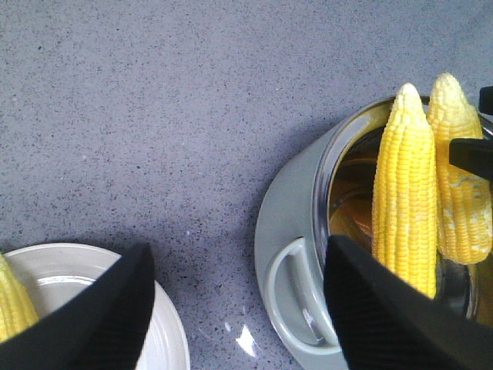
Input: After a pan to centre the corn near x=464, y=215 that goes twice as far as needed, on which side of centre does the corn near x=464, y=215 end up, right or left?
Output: left
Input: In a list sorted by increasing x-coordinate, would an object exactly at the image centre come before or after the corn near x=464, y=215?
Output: before
